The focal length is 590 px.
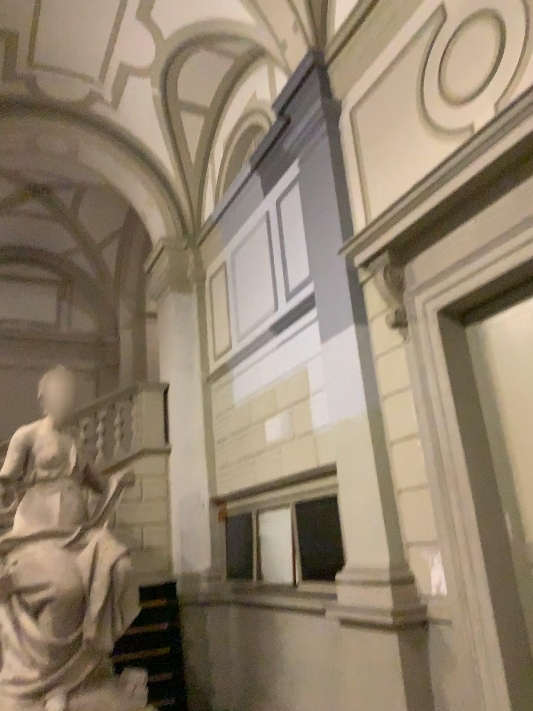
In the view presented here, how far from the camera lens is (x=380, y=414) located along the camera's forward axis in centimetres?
462

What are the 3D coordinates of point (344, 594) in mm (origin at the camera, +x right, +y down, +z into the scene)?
(598, 1867, 4496)

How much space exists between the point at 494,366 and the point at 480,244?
83cm

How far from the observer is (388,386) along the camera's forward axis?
15.0 feet

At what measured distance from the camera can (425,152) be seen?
4.32m

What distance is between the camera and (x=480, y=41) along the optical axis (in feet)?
13.0

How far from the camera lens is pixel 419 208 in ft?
13.5

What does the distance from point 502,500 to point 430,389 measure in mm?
858

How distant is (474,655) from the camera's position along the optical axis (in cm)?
368

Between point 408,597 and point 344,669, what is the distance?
918mm

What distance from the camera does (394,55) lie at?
16.1 ft

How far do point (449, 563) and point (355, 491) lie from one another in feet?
3.21

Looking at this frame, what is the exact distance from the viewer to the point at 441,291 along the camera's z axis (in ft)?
13.6

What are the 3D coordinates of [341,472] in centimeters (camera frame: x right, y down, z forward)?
(61, 100, 479)

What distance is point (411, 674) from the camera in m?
4.02

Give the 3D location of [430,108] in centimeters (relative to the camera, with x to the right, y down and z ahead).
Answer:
(120, -175, 432)
